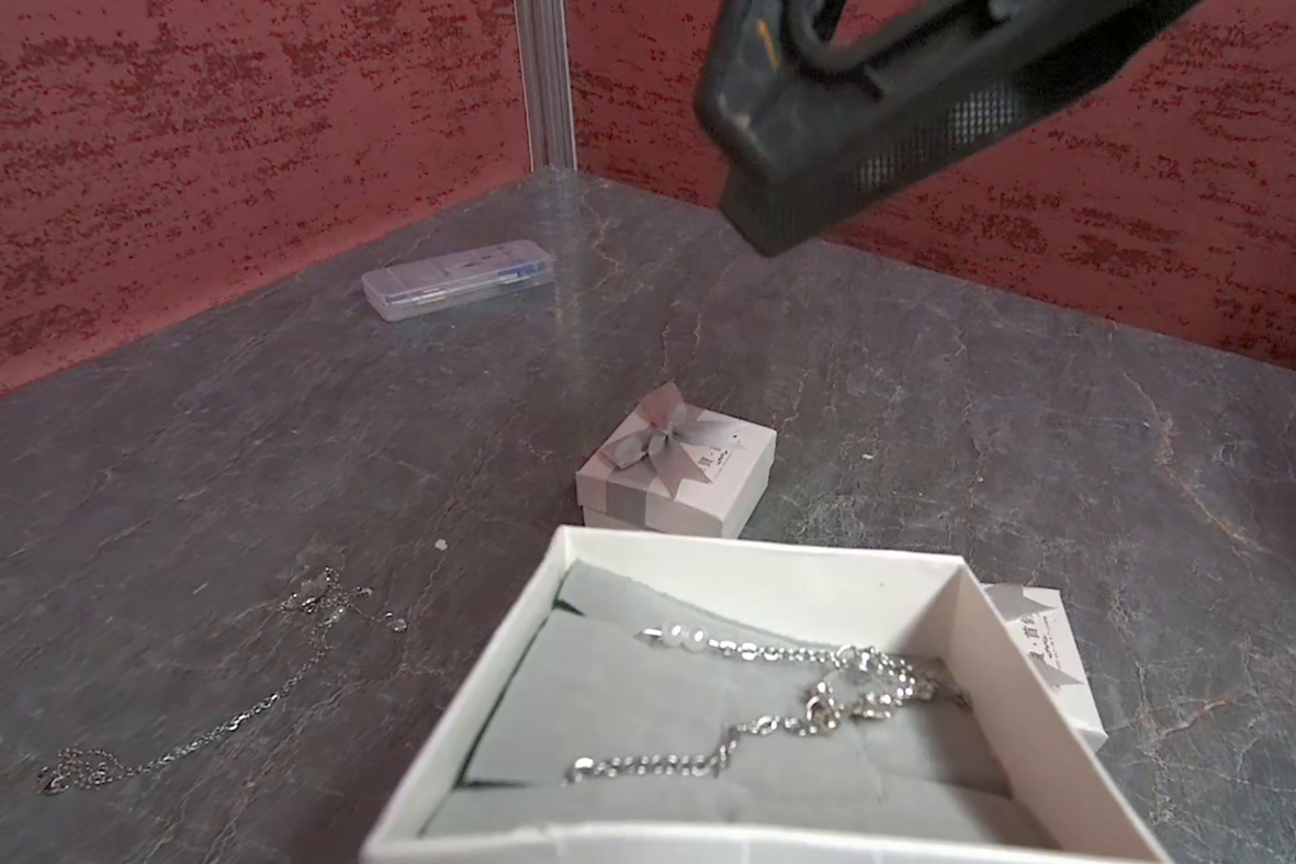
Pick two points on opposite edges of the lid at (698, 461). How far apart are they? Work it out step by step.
Actual span ~ 8.4 cm
Endpoints: (594, 452), (769, 468)
Span in the image = sqrt((769 - 594)**2 + (468 - 452)**2) = 176 px
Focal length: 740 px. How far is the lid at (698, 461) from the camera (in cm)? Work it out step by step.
Distance from the camera = focal length * actual span / span in the image = 740 * 8.4 / 176 = 35.3 cm
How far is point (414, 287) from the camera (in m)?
0.500
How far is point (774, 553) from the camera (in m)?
0.127
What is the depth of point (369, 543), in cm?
35.0
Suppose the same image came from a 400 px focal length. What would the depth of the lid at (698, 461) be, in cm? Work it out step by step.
Distance from the camera = focal length * actual span / span in the image = 400 * 8.4 / 176 = 19.1 cm
